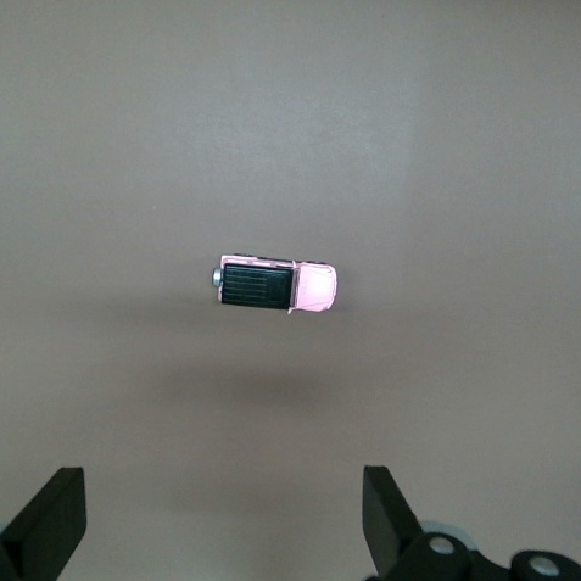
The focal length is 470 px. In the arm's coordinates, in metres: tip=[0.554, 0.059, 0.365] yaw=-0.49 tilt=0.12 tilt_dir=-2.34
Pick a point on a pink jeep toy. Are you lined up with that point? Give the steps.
Pink jeep toy: pixel (275, 286)
Where the gripper would land: (255, 293)
Offset right in the image ≈ 0.021 m
Offset up in the image ≈ 0.005 m
Image right, in the arm's axes = (cos(yaw), sin(yaw)) = (cos(-0.49), sin(-0.49)) = (0.882, -0.471)
Image up, in the arm's axes = (-sin(yaw), cos(yaw)) = (0.471, 0.882)
Move = offset right × image right + offset up × image up = 0.021 × (0.882, -0.471) + 0.005 × (0.471, 0.882) = (0.021, -0.005) m
New position = tip + move = (0.554, 0.059) + (0.021, -0.005) = (0.575, 0.054) m
Distance to move = √(0.021² + (-0.005)²) = 0.022 m
Lined up (within 0.02 m)? 0.022 ≥ 0.02, so no
